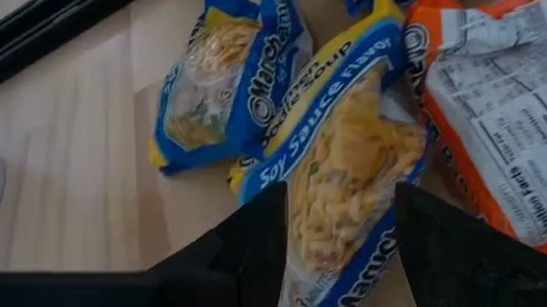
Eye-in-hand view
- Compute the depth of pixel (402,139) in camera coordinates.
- Depth: 0.126 meters.
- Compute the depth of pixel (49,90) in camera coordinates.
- Depth: 0.376 meters.
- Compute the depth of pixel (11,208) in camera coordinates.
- Depth: 0.324 meters.
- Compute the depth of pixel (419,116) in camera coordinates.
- Depth: 0.151 meters.
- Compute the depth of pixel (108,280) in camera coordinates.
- Depth: 0.038 meters.
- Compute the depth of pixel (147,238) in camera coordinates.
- Depth: 0.246 meters.
